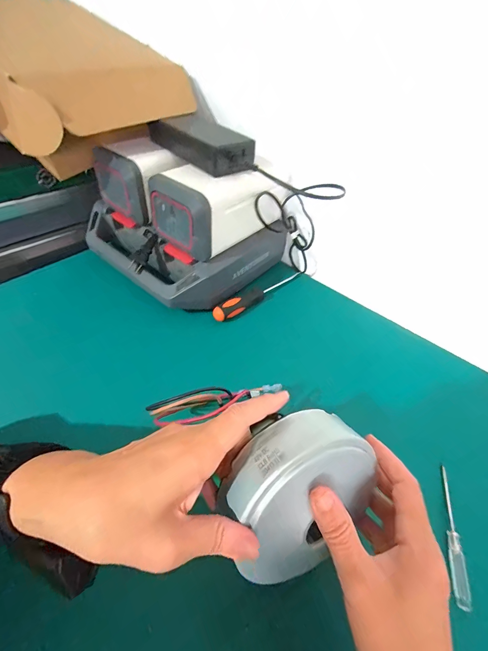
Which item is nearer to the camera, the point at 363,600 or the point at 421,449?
the point at 363,600

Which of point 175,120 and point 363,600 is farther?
point 175,120

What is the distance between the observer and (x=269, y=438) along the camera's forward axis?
206 mm

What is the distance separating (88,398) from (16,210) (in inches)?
14.28

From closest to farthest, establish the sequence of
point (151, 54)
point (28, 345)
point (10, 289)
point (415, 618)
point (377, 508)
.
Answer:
point (415, 618) → point (377, 508) → point (151, 54) → point (10, 289) → point (28, 345)

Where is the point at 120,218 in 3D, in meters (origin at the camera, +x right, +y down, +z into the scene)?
(-0.205, -0.178, 0.479)

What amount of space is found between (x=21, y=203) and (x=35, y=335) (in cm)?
22.3

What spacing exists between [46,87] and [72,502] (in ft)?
1.327

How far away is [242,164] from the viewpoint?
389 millimetres

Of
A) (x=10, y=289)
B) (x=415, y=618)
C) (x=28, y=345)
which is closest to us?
(x=415, y=618)

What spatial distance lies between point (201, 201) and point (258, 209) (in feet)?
0.313

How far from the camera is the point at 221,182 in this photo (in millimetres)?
374

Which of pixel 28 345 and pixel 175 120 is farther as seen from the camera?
pixel 28 345

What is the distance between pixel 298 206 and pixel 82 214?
0.408m

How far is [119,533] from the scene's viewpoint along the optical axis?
153 mm

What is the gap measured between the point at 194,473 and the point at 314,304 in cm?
37.2

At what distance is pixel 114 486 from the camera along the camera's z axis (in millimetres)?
165

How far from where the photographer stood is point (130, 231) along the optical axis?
47.5cm

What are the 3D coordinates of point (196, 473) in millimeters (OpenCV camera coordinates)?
(-27, 86, 171)

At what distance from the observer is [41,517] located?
0.535ft

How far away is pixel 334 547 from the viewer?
0.592 feet

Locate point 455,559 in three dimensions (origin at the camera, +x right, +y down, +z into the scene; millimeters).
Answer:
(187, 205, 260)

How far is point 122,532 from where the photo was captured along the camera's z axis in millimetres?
154
